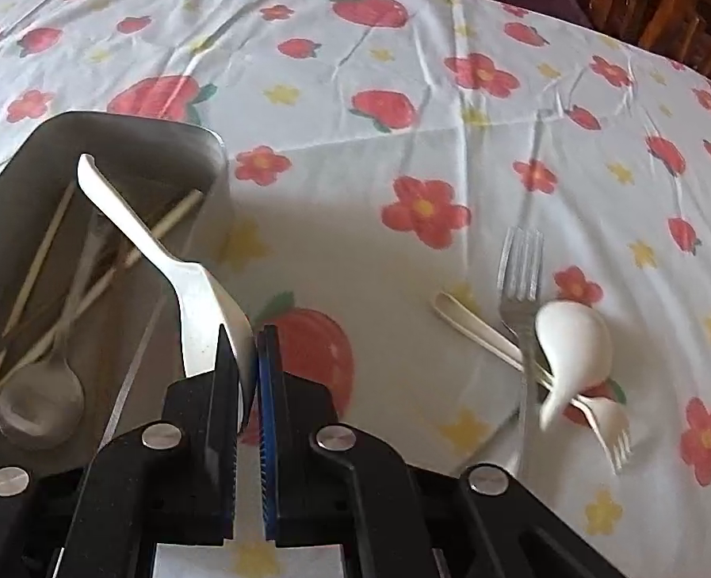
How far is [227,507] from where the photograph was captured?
0.072 meters

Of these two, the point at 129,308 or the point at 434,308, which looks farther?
the point at 434,308

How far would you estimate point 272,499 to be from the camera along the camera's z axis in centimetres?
7.5

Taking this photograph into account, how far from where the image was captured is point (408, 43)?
0.409 m

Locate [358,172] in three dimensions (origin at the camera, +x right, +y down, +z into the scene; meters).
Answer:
(0.003, -0.075, 0.310)

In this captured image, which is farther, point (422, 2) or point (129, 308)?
point (422, 2)

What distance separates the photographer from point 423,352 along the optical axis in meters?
0.251

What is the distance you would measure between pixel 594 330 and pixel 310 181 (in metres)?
0.194

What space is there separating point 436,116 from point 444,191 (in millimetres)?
79

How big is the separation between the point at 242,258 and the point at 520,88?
0.296 m

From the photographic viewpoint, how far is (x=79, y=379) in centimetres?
21.3

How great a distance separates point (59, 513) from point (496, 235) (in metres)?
0.280

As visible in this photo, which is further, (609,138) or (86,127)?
(609,138)

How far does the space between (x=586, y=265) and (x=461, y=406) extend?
0.134 metres

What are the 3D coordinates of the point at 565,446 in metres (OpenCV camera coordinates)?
(0.113, 0.084, 0.232)

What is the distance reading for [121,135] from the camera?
0.248m

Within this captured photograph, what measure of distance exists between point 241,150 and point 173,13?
224 millimetres

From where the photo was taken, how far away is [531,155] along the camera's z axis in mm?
344

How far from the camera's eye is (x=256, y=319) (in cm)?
24.7

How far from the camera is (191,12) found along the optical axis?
404 millimetres

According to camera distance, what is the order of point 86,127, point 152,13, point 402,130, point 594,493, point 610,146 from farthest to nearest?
point 152,13
point 610,146
point 402,130
point 86,127
point 594,493

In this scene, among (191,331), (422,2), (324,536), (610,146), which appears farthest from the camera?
(422,2)

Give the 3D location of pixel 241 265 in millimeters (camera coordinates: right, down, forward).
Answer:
(-62, -13, 262)
